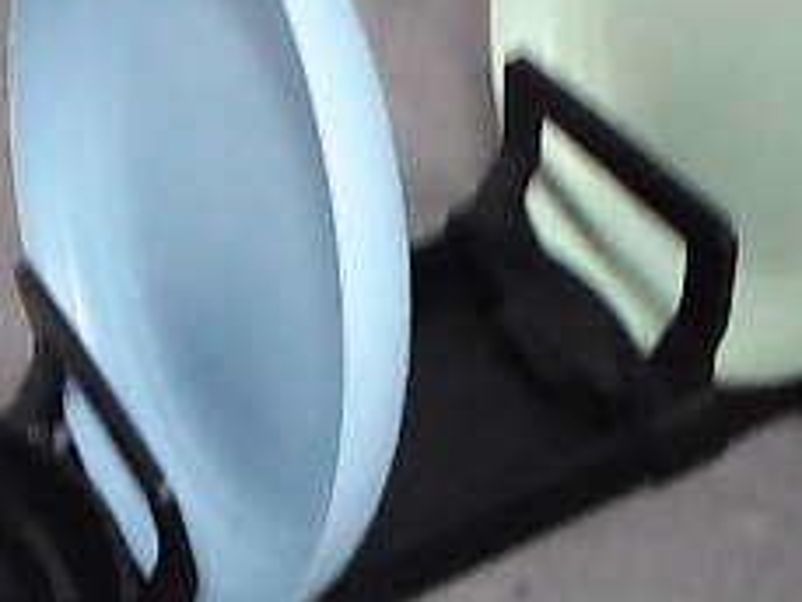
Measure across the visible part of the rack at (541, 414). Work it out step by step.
True size ≈ 12.2 cm
Opposite edges: (528, 63), (720, 448)
Size in the image = √((720 − 528)² + (448 − 63)²) = 430 px
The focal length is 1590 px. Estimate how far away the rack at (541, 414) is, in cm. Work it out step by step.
Distance = focal length × true size ÷ size in the image = 1590 × 12.2 ÷ 430 = 45.1 cm
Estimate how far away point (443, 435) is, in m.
0.456
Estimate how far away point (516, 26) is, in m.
0.483
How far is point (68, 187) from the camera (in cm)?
45.4
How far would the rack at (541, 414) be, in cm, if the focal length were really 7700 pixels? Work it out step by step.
Distance = focal length × true size ÷ size in the image = 7700 × 12.2 ÷ 430 = 218.5 cm
